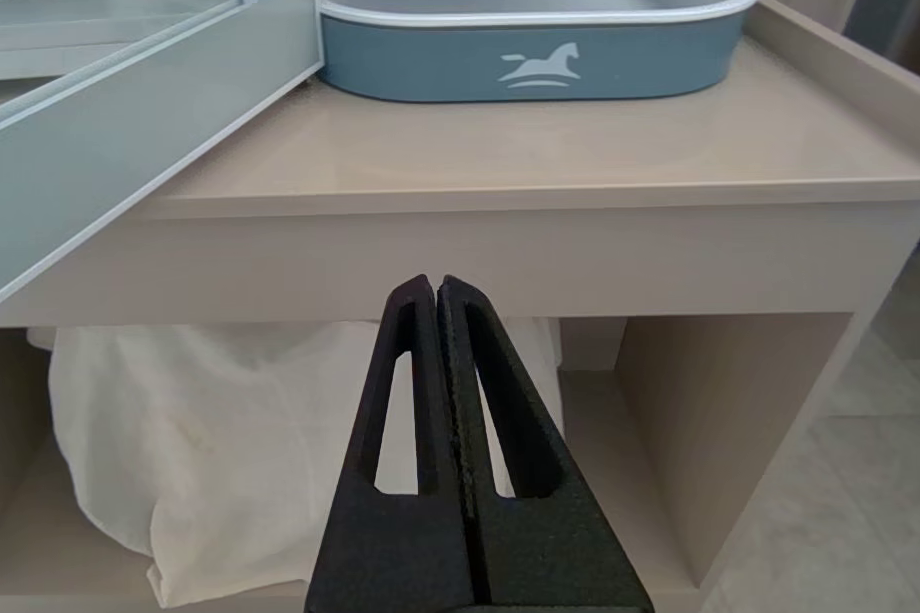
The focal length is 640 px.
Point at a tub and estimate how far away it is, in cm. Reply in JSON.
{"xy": [530, 40], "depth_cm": 43.6}
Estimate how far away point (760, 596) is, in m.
1.105
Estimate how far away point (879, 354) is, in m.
1.472
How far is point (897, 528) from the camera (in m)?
1.188
